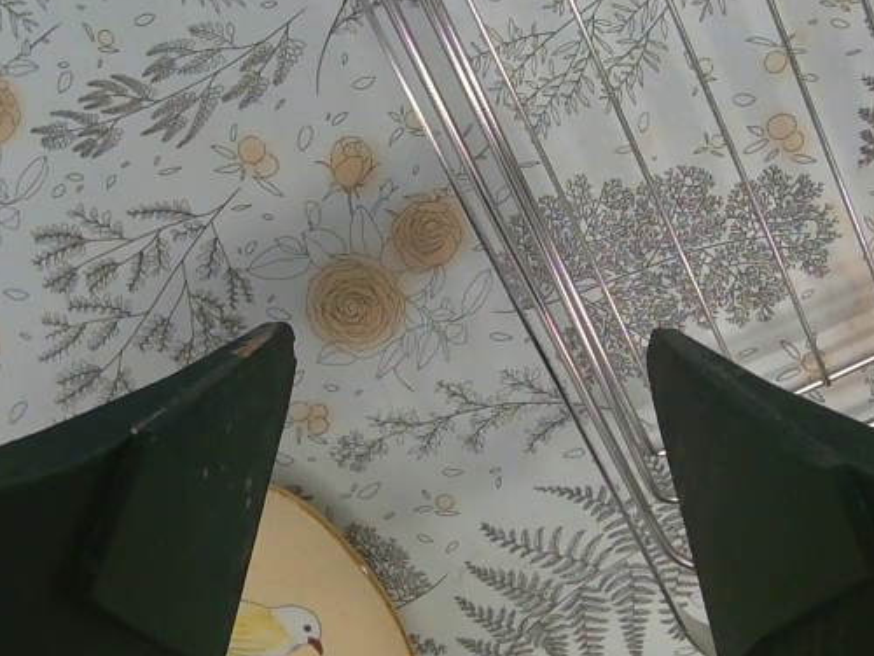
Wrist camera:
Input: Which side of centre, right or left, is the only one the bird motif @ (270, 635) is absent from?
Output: Right
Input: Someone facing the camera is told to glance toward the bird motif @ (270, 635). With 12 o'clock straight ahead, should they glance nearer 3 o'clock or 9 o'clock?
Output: 3 o'clock
